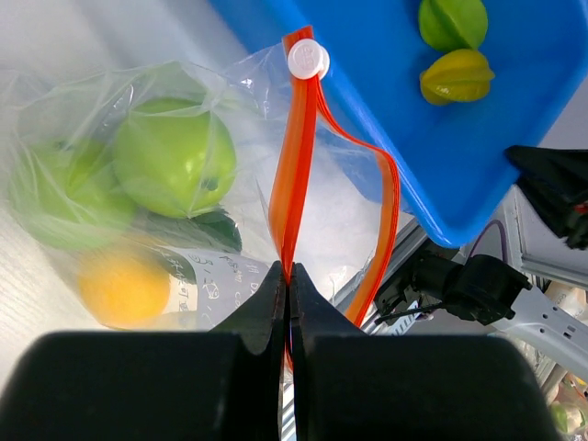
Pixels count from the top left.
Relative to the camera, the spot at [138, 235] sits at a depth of 28.6 centimeters.
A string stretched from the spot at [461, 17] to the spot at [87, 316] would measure 48.5 centimeters.
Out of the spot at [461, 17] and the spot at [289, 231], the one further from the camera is the spot at [461, 17].
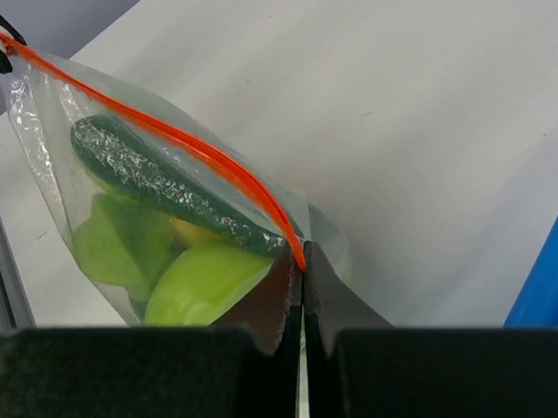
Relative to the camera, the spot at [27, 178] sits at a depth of 59.8 centimeters.
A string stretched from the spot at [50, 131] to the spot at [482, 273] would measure 29.8 centimeters.
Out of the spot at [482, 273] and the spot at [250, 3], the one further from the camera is the spot at [250, 3].
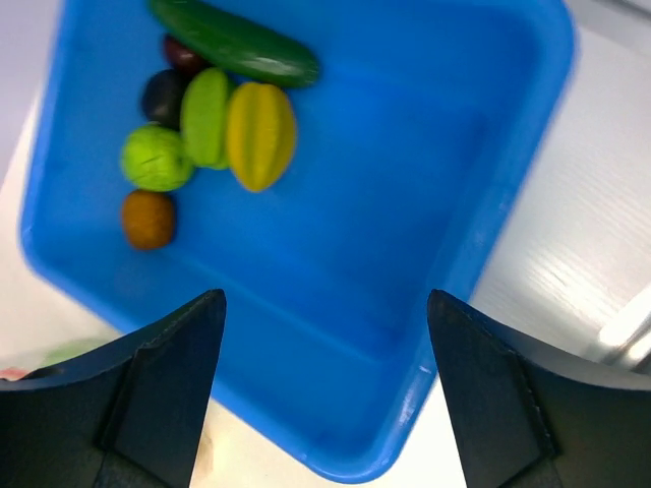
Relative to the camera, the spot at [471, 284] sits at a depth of 22.0 centimeters.
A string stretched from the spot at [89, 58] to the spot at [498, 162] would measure 36.0 centimeters.
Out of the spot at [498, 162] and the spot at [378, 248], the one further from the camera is the spot at [378, 248].
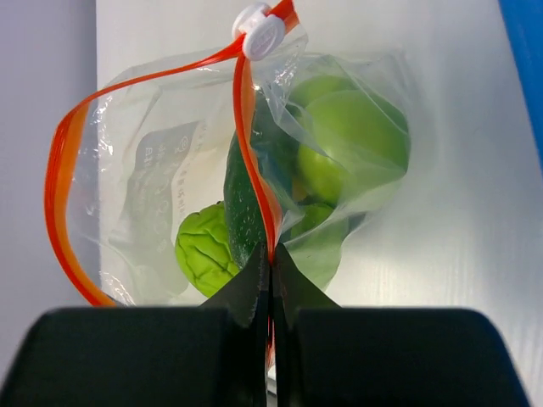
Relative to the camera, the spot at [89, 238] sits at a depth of 68.1 centimeters.
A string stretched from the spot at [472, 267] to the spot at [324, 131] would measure 16.9 centimeters.
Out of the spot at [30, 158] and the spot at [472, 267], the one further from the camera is the spot at [30, 158].
